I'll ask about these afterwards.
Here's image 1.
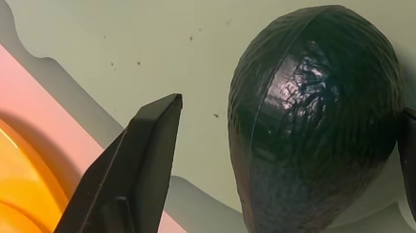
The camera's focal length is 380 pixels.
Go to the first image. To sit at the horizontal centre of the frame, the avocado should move left.
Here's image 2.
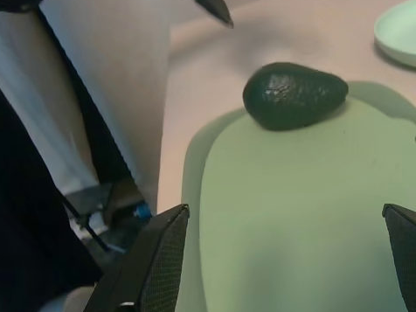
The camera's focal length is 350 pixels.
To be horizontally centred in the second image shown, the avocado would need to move left.
